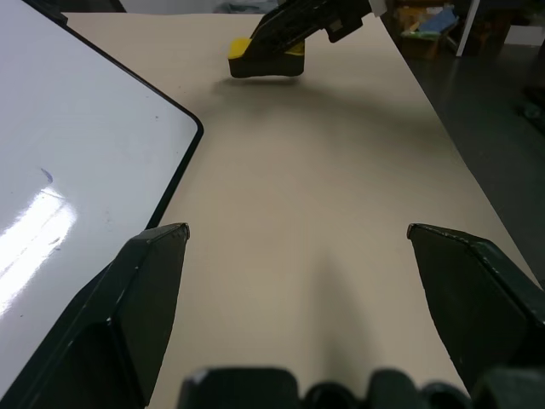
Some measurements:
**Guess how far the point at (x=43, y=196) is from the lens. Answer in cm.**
14.7 centimeters.

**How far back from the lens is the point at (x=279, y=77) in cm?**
34.9 centimeters.

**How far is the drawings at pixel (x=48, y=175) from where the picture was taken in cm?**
15.3 centimeters.

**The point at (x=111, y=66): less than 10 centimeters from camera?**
No.

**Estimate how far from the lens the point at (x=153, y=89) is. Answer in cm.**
24.5 centimeters.

